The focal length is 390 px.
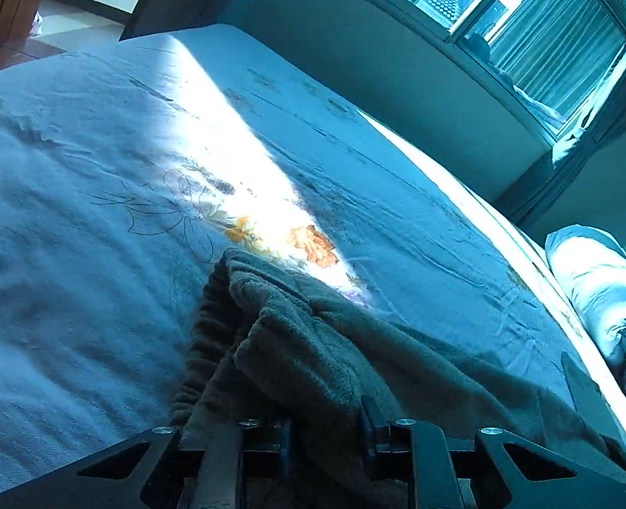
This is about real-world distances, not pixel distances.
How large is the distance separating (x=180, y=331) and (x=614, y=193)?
2.367 metres

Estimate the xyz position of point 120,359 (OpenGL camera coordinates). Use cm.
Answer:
(-10.0, -5.1, -18.0)

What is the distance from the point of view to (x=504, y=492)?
0.200 ft

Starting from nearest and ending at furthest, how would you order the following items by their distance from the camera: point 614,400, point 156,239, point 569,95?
point 156,239
point 614,400
point 569,95

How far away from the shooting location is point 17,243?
0.610 ft

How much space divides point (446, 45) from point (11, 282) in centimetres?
183.4

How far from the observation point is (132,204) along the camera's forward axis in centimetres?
27.5

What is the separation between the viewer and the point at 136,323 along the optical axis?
203mm

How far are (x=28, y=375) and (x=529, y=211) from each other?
6.872 ft

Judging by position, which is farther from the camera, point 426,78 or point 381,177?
point 426,78

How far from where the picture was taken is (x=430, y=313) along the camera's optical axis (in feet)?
1.393

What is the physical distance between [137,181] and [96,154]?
0.154 ft

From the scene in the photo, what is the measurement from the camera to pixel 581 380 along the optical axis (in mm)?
605

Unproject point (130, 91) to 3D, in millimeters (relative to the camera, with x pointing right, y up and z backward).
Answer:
(-213, 198, -401)

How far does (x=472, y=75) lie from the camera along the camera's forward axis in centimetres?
159.6

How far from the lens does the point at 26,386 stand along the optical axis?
138 mm

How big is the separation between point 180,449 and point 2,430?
10.4 centimetres

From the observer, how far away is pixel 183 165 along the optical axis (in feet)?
1.179

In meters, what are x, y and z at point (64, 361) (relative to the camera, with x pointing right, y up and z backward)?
(-0.122, -0.047, -0.160)

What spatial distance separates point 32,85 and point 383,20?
1531mm

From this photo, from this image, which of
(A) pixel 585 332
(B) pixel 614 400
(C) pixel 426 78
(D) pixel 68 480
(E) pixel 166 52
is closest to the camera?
(D) pixel 68 480

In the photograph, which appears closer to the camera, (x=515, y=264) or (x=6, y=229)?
(x=6, y=229)

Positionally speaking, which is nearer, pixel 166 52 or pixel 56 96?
pixel 56 96
